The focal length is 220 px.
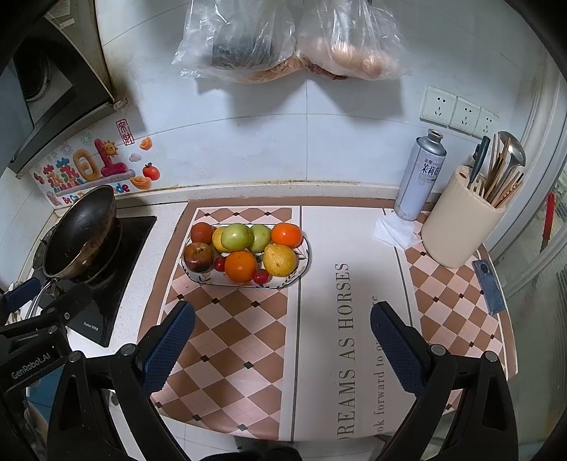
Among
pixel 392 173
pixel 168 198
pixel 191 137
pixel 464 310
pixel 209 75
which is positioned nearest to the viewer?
pixel 209 75

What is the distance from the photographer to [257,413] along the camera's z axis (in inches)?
10.99

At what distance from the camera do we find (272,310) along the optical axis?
1.306 ft

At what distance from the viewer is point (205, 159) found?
511mm

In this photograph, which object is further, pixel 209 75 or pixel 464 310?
pixel 464 310

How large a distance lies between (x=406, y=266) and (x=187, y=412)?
538mm

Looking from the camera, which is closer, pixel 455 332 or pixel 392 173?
pixel 455 332

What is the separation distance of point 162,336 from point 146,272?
0.481m

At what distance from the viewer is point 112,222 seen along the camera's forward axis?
1.372 feet

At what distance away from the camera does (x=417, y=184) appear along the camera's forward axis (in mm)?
427

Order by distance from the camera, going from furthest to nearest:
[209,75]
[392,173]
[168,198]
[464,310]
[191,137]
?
[168,198] > [392,173] > [191,137] > [464,310] > [209,75]

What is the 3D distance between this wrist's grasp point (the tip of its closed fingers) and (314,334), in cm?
27.6

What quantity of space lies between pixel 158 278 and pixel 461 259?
0.709 metres

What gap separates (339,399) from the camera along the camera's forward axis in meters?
0.287

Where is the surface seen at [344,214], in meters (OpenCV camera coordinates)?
(0.157, -0.068, 0.539)

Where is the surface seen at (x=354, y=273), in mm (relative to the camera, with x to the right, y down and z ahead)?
(149, 69, 435)

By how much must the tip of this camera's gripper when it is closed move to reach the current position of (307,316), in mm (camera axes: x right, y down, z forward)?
(46, 103, 258)

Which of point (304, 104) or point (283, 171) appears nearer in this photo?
point (304, 104)

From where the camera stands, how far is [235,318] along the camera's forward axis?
1.282 feet

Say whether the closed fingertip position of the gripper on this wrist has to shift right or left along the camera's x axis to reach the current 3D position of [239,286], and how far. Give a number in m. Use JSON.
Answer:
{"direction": "left", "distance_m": 0.083}

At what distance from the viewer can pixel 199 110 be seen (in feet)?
1.311

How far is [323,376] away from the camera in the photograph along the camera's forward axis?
316mm

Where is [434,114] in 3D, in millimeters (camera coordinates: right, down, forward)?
(349, -289, 346)

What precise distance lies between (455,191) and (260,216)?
45.9 cm

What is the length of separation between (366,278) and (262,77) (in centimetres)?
44.0

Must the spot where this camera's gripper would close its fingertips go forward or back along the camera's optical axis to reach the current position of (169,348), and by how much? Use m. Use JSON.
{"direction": "back", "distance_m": 0.049}

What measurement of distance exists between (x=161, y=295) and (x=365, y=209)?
54.4 cm
